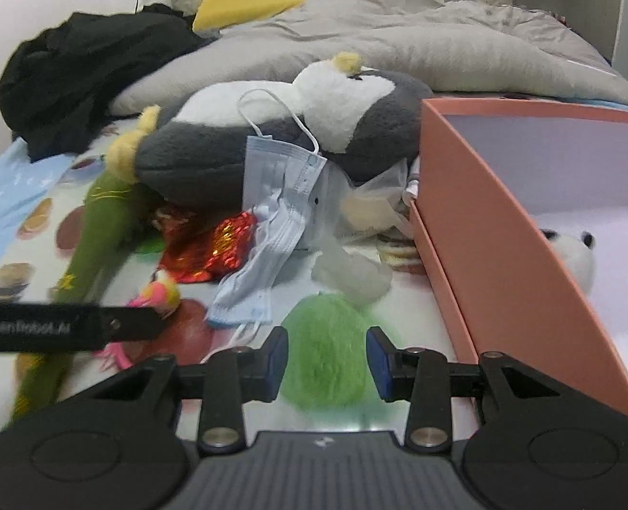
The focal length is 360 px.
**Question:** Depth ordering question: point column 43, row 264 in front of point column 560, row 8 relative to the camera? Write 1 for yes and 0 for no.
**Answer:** 1

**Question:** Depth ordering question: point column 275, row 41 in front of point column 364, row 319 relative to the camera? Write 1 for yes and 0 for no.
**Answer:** 0

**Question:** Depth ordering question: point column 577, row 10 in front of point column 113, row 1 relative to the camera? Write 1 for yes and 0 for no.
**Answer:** 1

